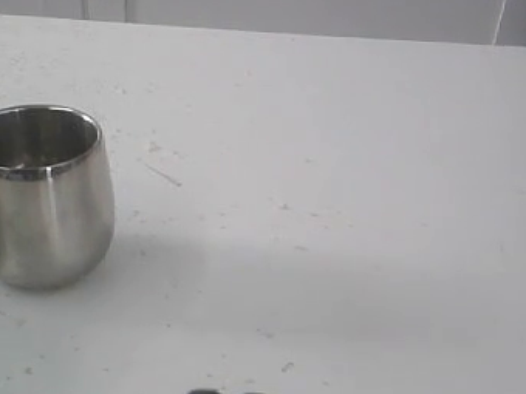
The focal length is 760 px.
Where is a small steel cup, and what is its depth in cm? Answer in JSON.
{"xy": [37, 201], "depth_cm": 37.6}
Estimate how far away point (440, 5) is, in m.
0.988
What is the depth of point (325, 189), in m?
0.518
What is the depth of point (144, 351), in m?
0.385
